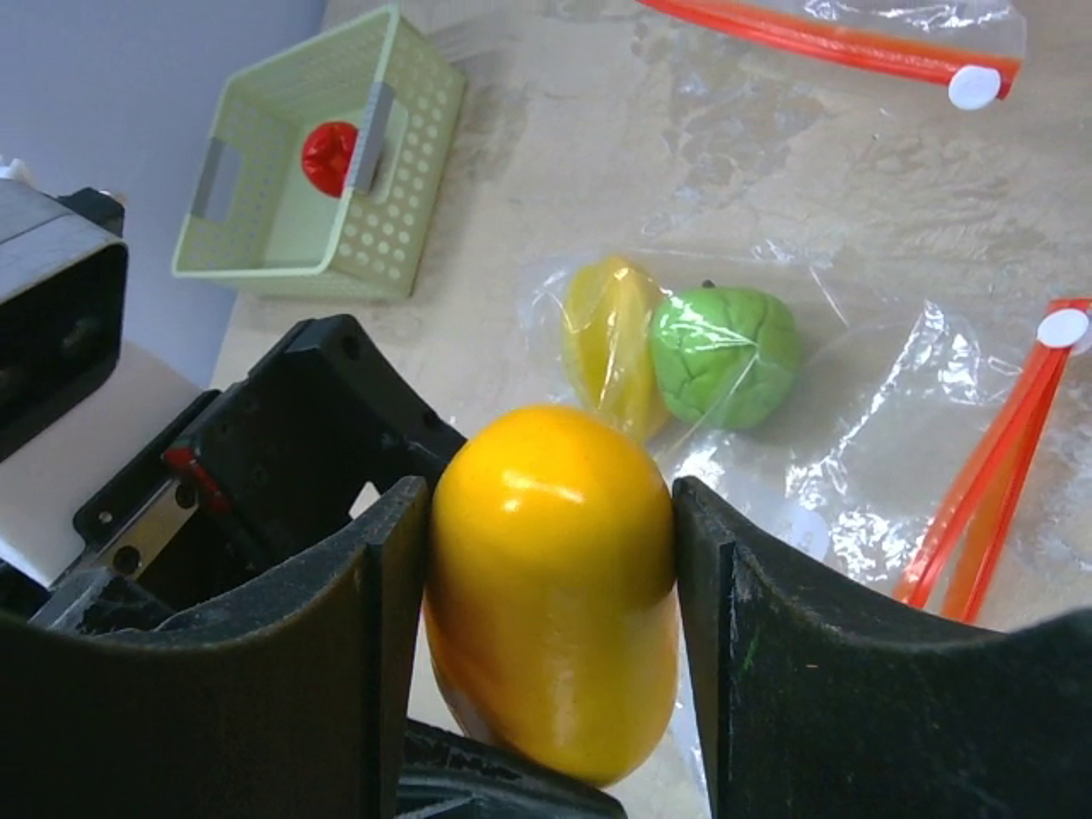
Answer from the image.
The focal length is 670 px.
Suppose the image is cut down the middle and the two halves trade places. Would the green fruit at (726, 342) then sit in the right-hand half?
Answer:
No
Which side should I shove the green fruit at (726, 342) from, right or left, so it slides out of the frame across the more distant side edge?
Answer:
Right
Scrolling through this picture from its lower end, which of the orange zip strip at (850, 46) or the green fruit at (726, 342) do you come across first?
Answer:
The green fruit
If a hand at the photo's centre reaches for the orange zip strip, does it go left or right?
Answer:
Right
